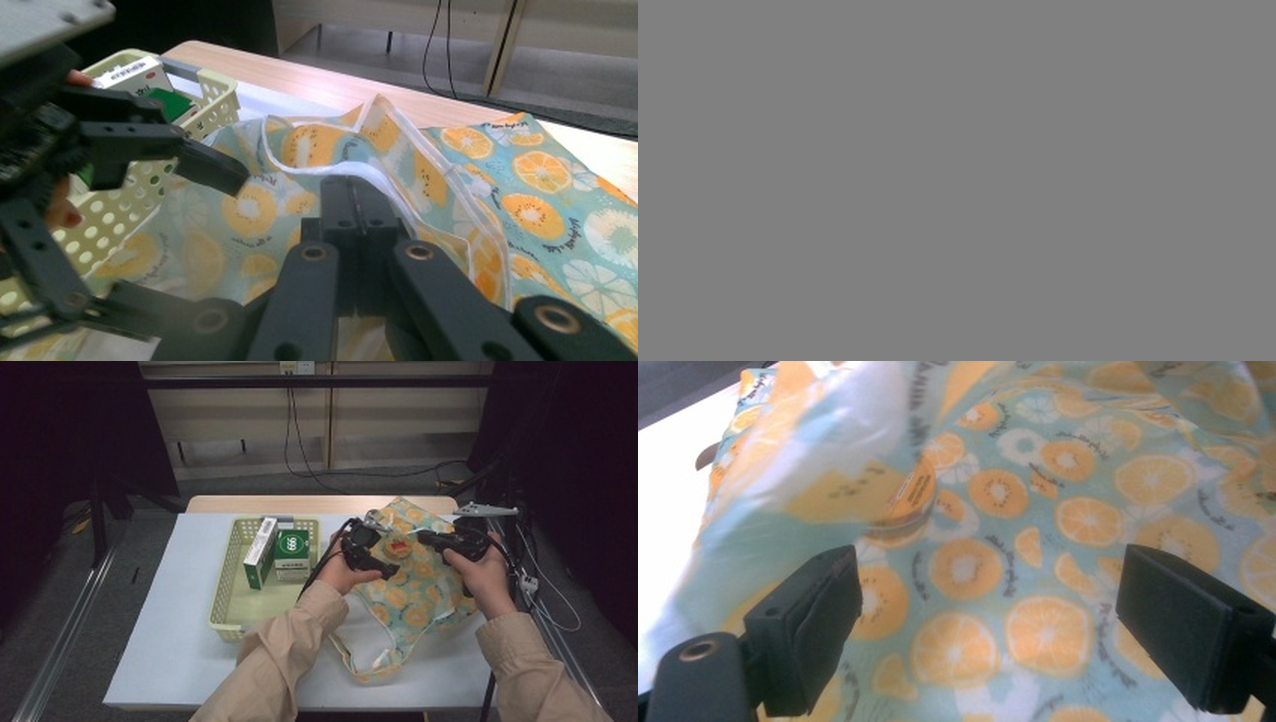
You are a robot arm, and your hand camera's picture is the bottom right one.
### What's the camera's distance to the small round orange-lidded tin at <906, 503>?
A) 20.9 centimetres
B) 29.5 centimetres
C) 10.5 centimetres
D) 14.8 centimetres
A

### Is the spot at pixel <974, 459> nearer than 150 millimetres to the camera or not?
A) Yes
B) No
B

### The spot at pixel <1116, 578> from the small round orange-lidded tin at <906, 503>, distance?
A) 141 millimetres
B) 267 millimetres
A

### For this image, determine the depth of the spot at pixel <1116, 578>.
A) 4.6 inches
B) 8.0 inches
B

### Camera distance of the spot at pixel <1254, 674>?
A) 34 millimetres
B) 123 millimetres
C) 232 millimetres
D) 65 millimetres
D

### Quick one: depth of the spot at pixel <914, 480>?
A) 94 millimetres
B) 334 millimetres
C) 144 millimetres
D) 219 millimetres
D

